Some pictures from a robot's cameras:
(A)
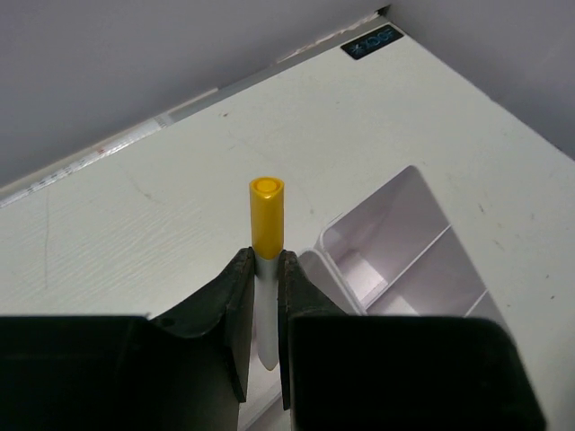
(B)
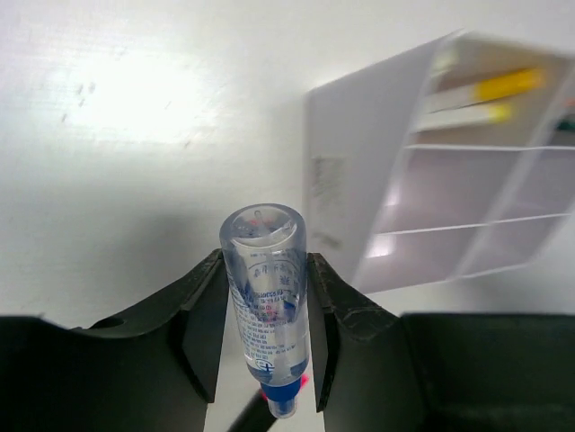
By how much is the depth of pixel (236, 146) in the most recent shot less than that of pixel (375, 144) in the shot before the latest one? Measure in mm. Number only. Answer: 164
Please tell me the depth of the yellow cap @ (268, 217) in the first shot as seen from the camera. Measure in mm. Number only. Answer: 126
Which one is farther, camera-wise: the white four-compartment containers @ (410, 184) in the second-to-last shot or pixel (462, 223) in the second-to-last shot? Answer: pixel (462, 223) in the second-to-last shot
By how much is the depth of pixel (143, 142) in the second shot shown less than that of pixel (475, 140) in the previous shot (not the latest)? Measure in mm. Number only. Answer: 211
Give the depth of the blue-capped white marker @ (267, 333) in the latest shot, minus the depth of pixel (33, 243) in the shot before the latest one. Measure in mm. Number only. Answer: -172
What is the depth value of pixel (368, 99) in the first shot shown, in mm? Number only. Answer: 455
